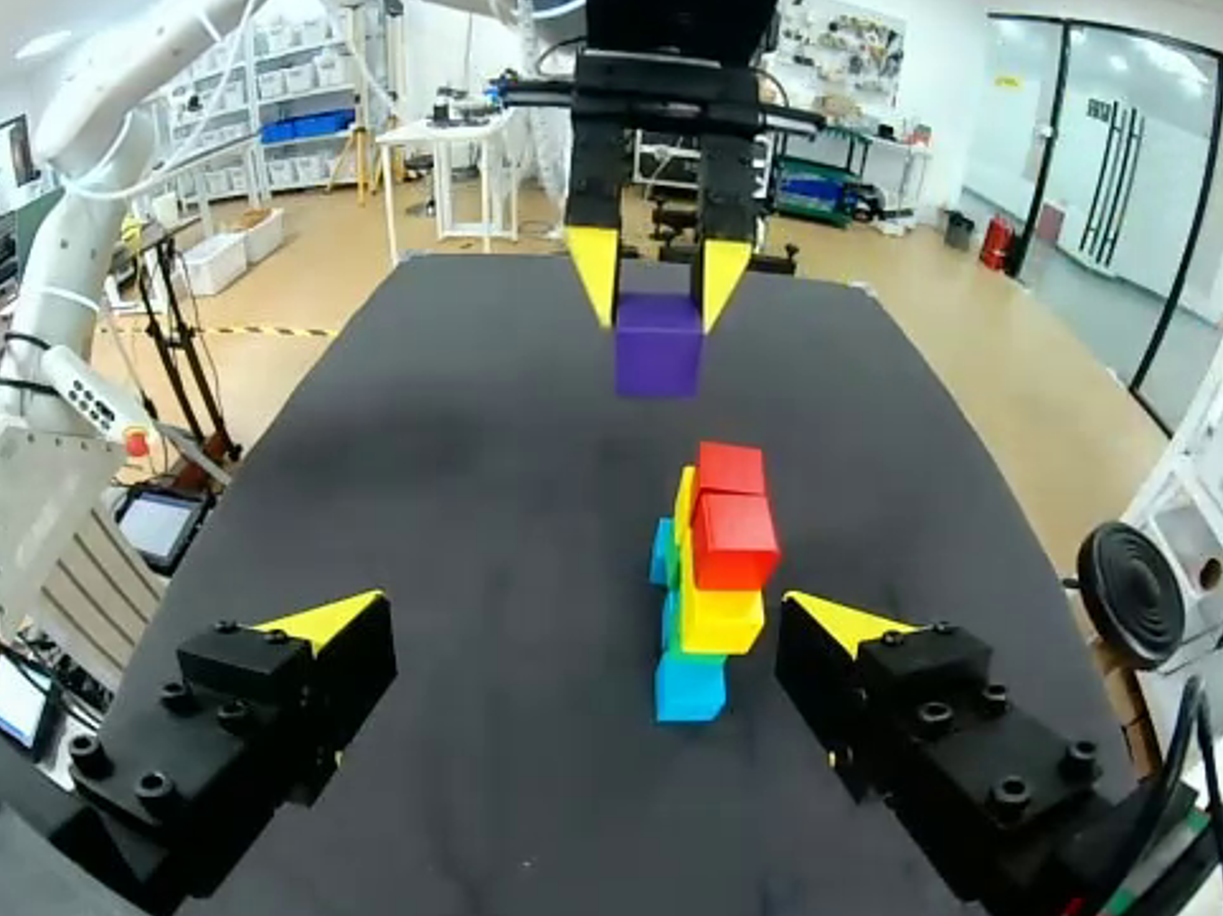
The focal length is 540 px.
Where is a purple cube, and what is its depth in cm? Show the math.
Position in the image: (658, 328)
Edges: (658, 295), (658, 397)
Apparent size = 397 - 295 = 102 px
Real size: about 3.8 cm
Depth = focal length * real size / apparent size = 540 * 3.8 / 102 = 20.1 cm
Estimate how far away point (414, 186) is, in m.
3.79
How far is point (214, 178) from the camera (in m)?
3.63
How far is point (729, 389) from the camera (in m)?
0.49
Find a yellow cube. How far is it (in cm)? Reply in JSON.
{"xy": [721, 622], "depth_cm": 20.8}
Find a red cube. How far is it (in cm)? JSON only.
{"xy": [732, 531], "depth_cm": 20.7}
